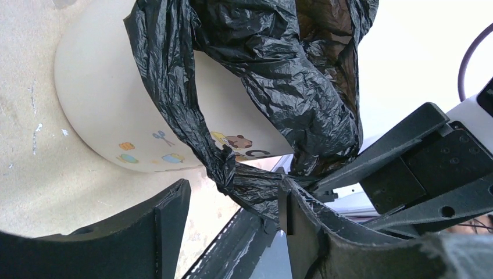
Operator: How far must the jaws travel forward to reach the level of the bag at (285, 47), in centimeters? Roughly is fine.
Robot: 5 centimeters
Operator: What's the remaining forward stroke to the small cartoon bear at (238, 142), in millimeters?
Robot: 50 millimeters
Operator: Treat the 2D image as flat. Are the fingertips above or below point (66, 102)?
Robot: Below
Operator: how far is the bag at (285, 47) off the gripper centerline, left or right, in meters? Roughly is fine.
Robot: 0.03 meters to the right
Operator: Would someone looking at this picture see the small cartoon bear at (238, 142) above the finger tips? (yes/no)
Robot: Yes
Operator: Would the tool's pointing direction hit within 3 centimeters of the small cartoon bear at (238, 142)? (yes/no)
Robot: Yes
